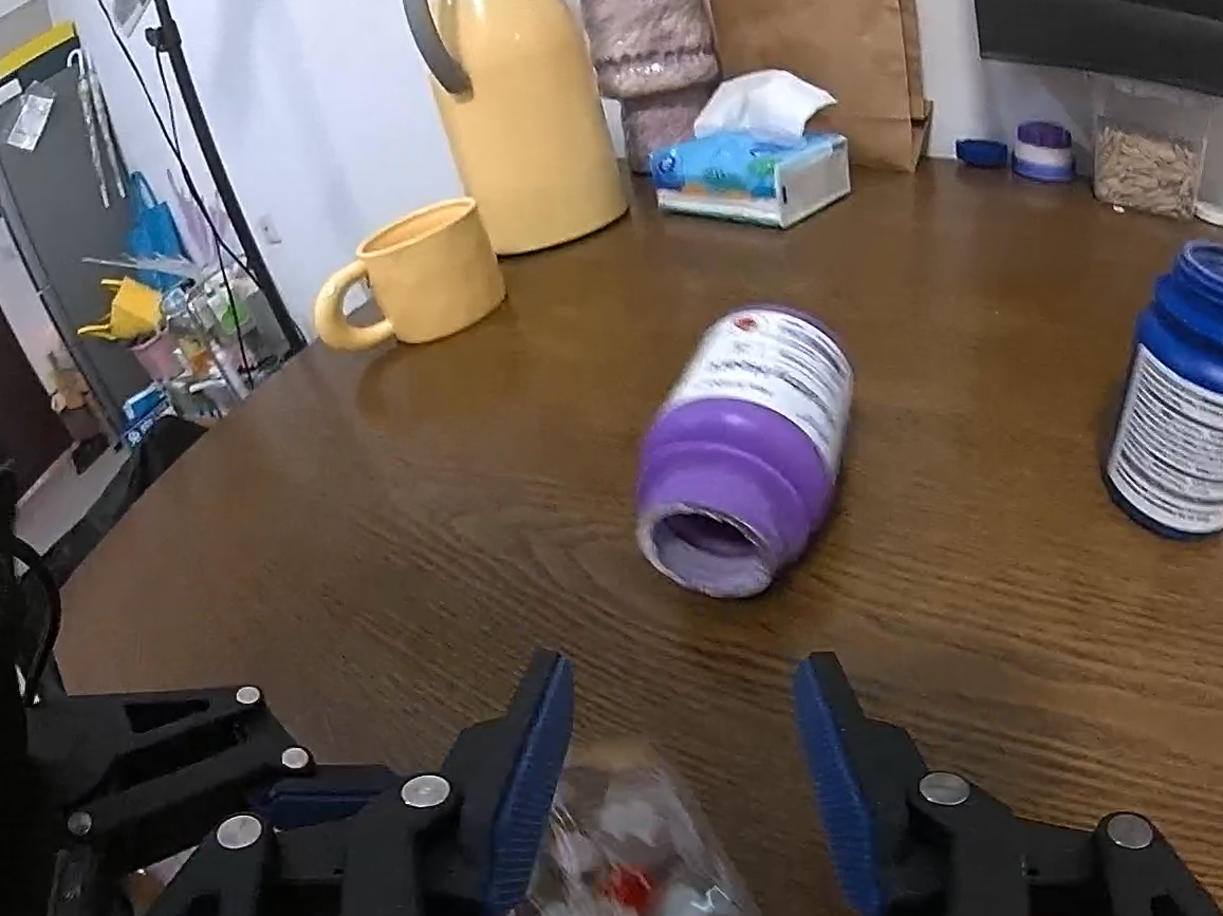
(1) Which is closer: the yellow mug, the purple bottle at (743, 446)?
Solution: The purple bottle.
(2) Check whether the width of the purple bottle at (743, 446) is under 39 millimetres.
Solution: Nope.
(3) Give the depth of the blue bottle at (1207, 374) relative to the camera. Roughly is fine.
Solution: About 152 millimetres.
